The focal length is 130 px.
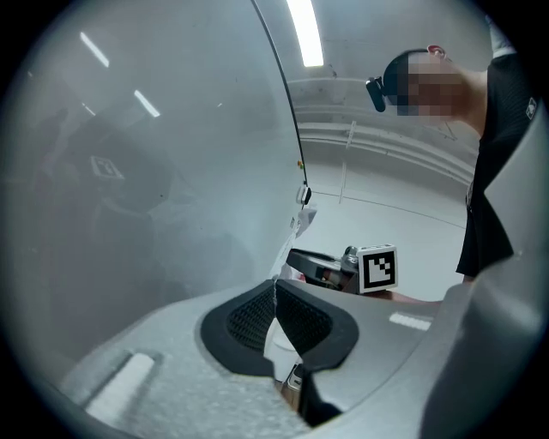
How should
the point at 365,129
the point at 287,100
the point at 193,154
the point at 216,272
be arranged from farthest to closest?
the point at 365,129, the point at 287,100, the point at 216,272, the point at 193,154

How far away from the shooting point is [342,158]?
1810 millimetres

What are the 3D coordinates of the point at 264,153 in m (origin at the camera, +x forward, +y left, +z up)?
(0.324, 0.026, 0.173)

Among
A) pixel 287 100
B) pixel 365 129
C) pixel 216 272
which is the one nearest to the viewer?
pixel 216 272

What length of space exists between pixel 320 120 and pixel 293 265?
2396mm

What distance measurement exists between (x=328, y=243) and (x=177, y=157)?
1486mm

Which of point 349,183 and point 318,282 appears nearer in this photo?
point 318,282

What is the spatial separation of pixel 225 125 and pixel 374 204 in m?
1.852

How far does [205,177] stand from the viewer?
7.19 inches

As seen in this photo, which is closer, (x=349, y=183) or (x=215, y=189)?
(x=215, y=189)

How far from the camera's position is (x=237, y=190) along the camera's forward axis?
0.256 metres

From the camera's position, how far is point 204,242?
0.664 ft

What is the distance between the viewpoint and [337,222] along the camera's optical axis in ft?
4.756

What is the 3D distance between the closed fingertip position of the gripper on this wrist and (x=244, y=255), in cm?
23.3

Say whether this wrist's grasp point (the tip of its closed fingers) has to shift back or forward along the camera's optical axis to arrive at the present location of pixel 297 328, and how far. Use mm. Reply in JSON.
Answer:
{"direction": "back", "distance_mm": 39}

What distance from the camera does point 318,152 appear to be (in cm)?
195.7

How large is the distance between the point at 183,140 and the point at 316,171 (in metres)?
1.926

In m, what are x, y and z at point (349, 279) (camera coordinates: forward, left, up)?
(0.179, -0.120, -0.099)

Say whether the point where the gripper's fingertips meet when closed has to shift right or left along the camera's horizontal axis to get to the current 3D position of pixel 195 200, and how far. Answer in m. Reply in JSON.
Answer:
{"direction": "left", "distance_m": 0.126}

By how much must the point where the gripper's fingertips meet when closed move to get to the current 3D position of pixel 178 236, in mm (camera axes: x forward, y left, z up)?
(50, 144, 27)

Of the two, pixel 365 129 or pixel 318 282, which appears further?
pixel 365 129

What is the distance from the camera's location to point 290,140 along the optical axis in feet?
1.534

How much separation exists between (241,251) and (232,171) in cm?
19.0

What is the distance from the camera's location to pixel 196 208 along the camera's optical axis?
17.9 centimetres

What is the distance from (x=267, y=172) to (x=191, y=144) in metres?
0.229

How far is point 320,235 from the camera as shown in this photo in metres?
1.430

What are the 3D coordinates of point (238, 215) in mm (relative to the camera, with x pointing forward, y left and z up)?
(274, 79, 4)
